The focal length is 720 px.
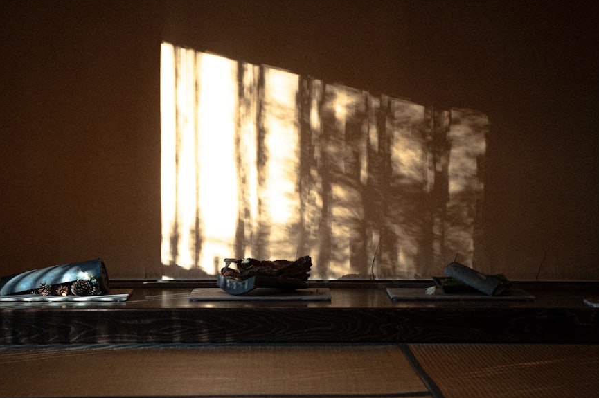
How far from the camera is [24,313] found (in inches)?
117

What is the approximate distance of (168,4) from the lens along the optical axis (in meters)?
3.77

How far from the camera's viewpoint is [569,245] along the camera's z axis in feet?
12.8

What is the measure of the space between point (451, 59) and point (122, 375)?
7.68 feet

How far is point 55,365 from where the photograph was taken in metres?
2.70

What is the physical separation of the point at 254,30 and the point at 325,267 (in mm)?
1304

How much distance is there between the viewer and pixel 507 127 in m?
3.85

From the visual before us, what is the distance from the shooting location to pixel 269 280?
3.25 meters

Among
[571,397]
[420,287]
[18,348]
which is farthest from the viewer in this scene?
[420,287]

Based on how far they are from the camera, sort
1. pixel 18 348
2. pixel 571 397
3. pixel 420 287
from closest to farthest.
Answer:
1. pixel 571 397
2. pixel 18 348
3. pixel 420 287

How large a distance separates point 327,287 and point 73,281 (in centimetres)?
126

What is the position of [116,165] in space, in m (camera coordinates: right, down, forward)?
(-0.96, -0.17, 3.79)

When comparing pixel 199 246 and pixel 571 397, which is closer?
pixel 571 397

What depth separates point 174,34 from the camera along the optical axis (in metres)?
3.77

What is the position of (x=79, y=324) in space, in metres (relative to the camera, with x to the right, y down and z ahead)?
(-0.90, 0.52, 2.99)

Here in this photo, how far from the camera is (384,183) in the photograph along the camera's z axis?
3836 millimetres

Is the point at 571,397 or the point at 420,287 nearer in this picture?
the point at 571,397

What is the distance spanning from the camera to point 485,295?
327 centimetres

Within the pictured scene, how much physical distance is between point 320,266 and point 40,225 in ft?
4.87

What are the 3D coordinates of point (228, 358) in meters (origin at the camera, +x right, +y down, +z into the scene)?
(-0.27, 0.62, 2.81)

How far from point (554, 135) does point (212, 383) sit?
7.77ft

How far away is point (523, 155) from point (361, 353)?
1583 mm

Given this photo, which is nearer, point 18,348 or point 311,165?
point 18,348
